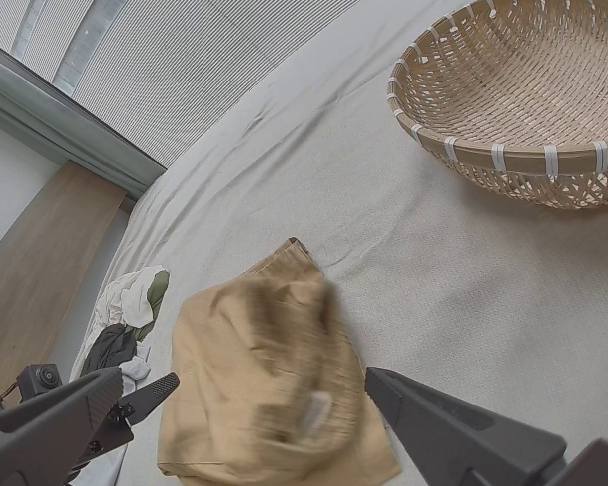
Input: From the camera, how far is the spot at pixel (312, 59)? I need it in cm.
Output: Approximately 65.6cm
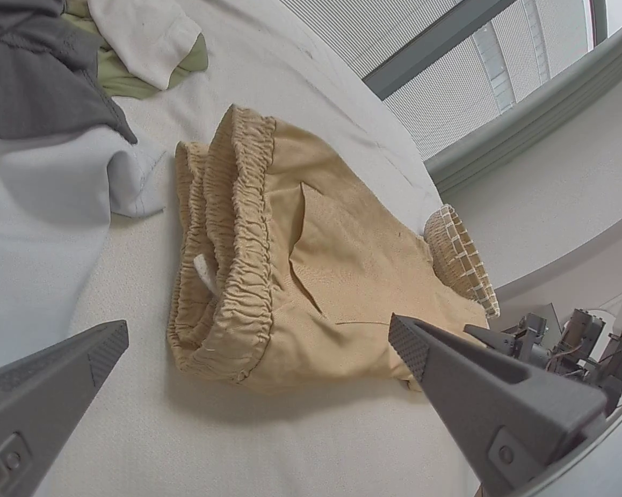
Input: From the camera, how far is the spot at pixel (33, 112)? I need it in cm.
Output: Approximately 7.2cm
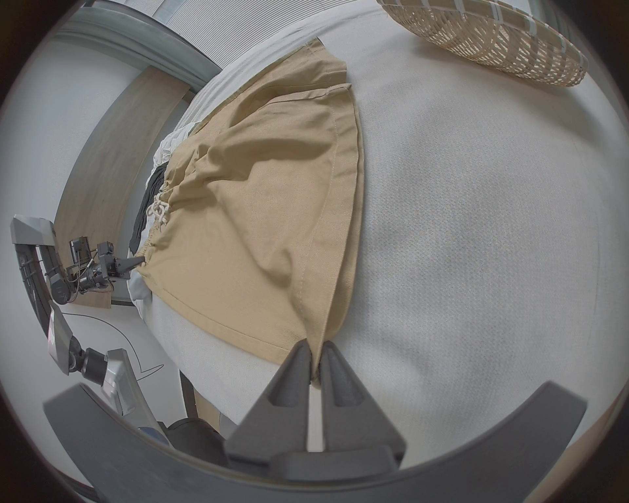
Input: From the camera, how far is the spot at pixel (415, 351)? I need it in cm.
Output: Approximately 8.0cm
